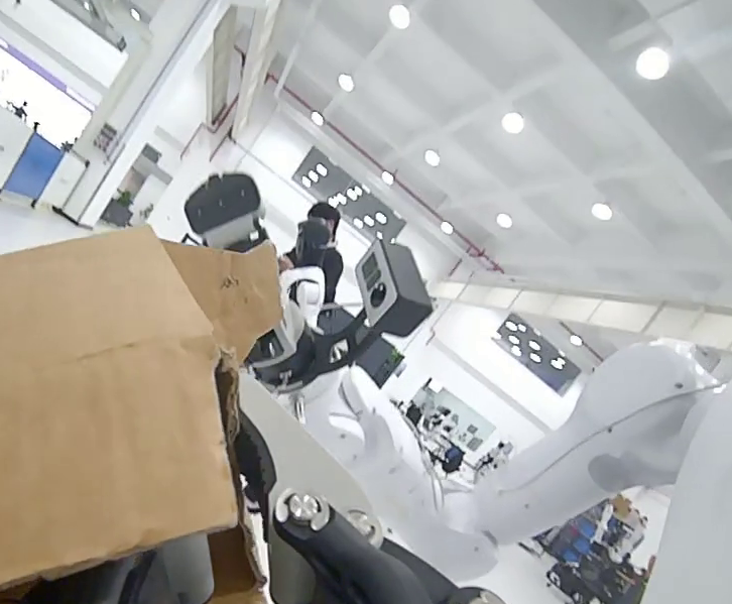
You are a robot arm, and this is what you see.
the surface at (722, 194) camera range (m): 6.46
the surface at (263, 96) depth (from camera) (m): 8.03
3D dist the surface at (263, 96) to the surface at (575, 61) (m): 4.37
depth margin the surface at (531, 165) over the surface at (698, 104) (m): 1.73
which farther the surface at (575, 61) or the surface at (300, 6): surface at (300, 6)
d(the surface at (167, 31), the surface at (300, 6)) (m): 2.18
distance camera to the surface at (167, 31) (m): 5.52
